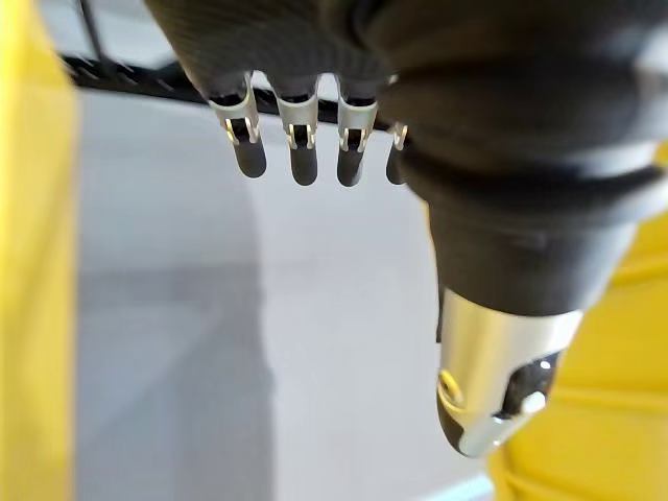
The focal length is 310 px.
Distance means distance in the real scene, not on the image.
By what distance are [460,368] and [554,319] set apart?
0.089 ft

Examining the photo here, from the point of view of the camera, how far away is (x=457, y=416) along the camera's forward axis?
0.305 ft

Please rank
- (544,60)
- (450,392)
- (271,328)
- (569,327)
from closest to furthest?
(544,60)
(569,327)
(450,392)
(271,328)

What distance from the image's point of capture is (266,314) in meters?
0.773

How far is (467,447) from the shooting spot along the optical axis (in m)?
0.113

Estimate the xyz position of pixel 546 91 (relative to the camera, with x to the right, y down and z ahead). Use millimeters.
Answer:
(30, -25, 46)

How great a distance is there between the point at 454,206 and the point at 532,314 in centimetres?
2.8

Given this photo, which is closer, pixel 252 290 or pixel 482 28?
pixel 482 28

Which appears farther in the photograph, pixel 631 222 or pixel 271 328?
pixel 271 328

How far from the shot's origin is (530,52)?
4.4 centimetres

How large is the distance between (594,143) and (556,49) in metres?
0.016

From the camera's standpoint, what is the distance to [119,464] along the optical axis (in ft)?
1.894

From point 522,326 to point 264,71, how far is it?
0.085 metres

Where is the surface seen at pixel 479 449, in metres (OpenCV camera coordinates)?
(0.048, 0.067, 0.111)

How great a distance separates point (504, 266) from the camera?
6.2cm

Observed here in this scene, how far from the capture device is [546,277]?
0.061m

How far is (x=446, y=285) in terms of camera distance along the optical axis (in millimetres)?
74

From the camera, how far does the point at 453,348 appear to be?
0.268 ft

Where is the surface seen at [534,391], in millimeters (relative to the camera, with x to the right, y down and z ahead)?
(48, 33, 79)

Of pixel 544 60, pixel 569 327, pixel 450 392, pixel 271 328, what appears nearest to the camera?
pixel 544 60

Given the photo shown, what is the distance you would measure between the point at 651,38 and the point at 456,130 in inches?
1.04

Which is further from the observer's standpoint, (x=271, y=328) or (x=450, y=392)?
(x=271, y=328)
